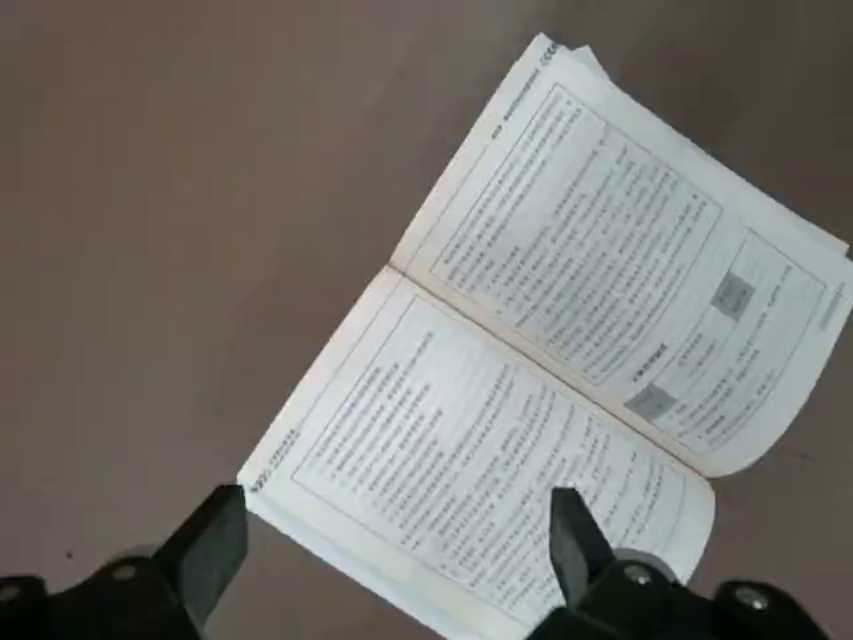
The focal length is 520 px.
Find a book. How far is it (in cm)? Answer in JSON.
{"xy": [596, 316], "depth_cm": 28.8}
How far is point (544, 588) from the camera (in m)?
0.290
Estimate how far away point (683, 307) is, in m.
0.288
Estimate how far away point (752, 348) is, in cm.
29.4
